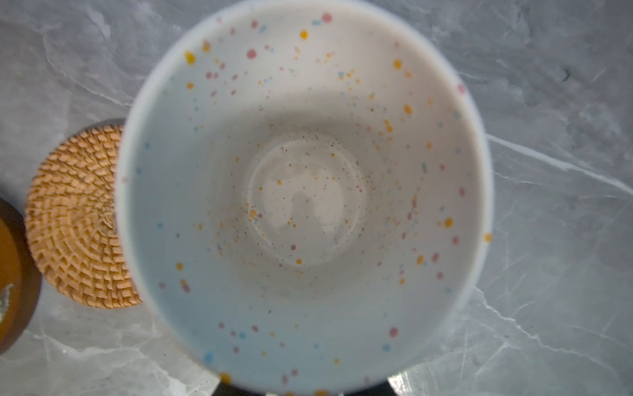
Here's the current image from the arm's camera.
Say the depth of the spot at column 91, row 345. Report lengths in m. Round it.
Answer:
0.15 metres
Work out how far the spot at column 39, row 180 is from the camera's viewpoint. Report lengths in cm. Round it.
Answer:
14 centimetres
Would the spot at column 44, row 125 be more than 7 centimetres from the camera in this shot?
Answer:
yes
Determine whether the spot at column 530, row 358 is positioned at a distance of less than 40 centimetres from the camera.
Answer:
yes
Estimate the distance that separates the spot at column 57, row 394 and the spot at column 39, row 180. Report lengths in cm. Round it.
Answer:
13 centimetres
